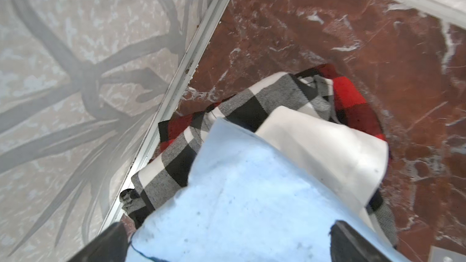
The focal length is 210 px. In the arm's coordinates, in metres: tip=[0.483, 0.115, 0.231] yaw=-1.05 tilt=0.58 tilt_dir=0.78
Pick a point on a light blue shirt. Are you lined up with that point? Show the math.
Light blue shirt: at (238, 203)
Spot straight below the gripper: (239, 200)
Offset right in the image: about -0.001 m
Offset up in the image: about -0.003 m
Image right, in the arm's axes = (cos(yaw), sin(yaw)) = (cos(-1.05), sin(-1.05)) = (0.498, -0.867)
Image up, in the arm's axes = (-sin(yaw), cos(yaw)) = (0.867, 0.498)
Move = offset right * image right + offset up * image up = -0.001 * (0.498, -0.867) + (-0.003) * (0.867, 0.498) = (-0.003, -0.001) m
Target = tip + move = (0.483, 0.115) + (-0.003, -0.001) = (0.480, 0.114) m
Length of the move = sqrt((-0.003)^2 + (-0.001)^2) = 0.003 m
Lined up (within 0.02 m)? 0.003 < 0.02, so yes
